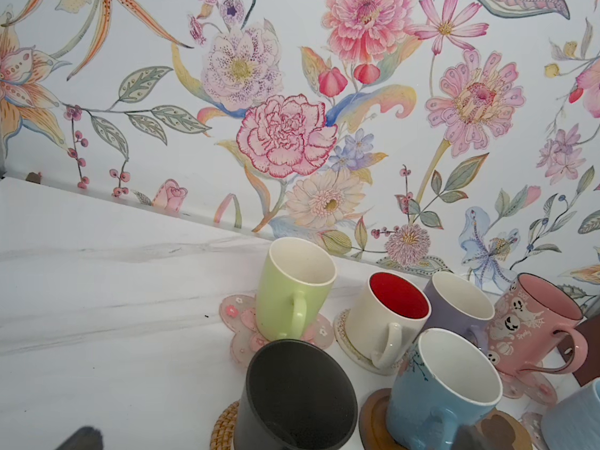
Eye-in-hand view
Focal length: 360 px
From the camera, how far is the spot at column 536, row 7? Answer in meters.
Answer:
0.541 m, roughly.
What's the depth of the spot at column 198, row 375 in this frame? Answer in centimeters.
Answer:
The camera is 36.5 cm from the spot at column 198, row 375.
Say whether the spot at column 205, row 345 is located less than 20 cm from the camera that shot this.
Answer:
no
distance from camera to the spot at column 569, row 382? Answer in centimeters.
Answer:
The spot at column 569, row 382 sits about 58.0 cm away.
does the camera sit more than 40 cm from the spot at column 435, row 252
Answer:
yes
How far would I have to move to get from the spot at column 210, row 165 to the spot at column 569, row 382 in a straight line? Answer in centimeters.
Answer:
Best guess: 65.7 cm.
